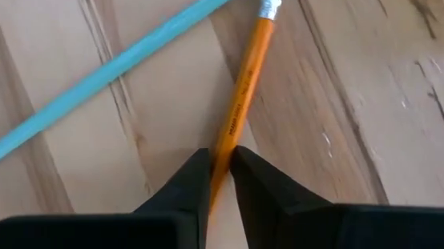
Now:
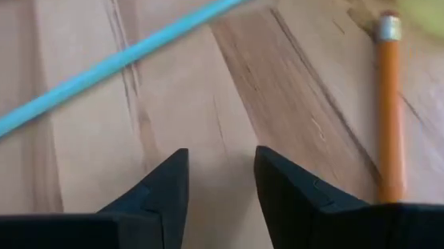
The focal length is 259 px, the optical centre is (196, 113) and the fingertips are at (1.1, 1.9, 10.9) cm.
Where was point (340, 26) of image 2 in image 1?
[381, 1]
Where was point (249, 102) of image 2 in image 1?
[253, 116]
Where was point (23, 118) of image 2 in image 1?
[18, 141]
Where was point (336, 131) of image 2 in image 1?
[348, 148]
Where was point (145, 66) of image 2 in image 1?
[134, 75]
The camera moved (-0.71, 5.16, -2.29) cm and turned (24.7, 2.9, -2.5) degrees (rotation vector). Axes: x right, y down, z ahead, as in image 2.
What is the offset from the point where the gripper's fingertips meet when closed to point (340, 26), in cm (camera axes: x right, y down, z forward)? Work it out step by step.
Match in image 1: (381, 1)
Lens distortion: small
With the camera's turn undone = (381, 1) rotated by (-24.7, -2.9, 2.5) degrees = (351, 127)
Disparity in y = 127 − 26 = 101 px
Pixels from centre = 127 − 113 = 14 px
Depth = (focal length × move down − pixels from centre × move ahead) / disparity = (259 × 5.16 − 14 × (-2.29)) / 101 = (1336.44 − (-32.06)) / 101 = 1368.5 / 101 = 13.5 cm
Right of the camera = (x − centre x) × depth / focal length = (340 − 196) × 13.5 / 259 = 7.5 cm
Down from the camera = (y − centre y) × depth / focal length = (26 − 113) × 13.5 / 259 = -4.5 cm
From the fingertips = (right, down, depth) − fingertips = (7.5, -4.5, 13.5) − (1.1, 1.9, 10.9) = (6.4, -6.4, 2.6) cm
Between the fingers? no
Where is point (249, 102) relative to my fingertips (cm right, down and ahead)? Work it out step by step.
Match in image 1: (253, 116)
Lens distortion: small
With the camera's turn undone = (253, 116) rotated by (-24.7, -2.9, 2.5) degrees = (242, 238)
Disparity in y = 238 − 102 = 136 px
Pixels from centre = 238 − 113 = 125 px
Depth = (focal length × move down − pixels from centre × move ahead) / disparity = (259 × 5.16 − 125 × (-2.29)) / 136 = (1336.44 − (-286.25)) / 136 = 1622.69 / 136 = 11.9 cm
Right of the camera = (x − centre x) × depth / focal length = (249 − 196) × 11.9 / 259 = 2.4 cm
Down from the camera = (y − centre y) × depth / focal length = (102 − 113) × 11.9 / 259 = -0.5 cm
From the fingertips = (right, down, depth) − fingertips = (2.4, -0.5, 11.9) − (1.1, 1.9, 10.9) = (1.3, -2.4, 1.0) cm
Between the fingers? no
